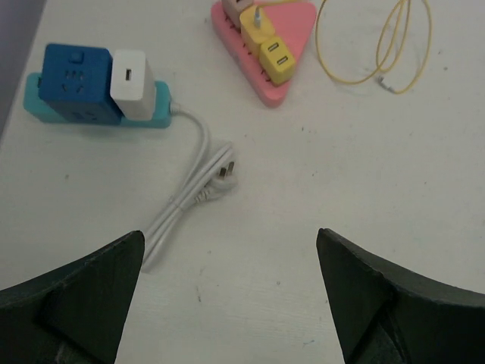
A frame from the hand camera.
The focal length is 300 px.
Lengthwise, the white plug near <133, 91> comes in at around 7cm.
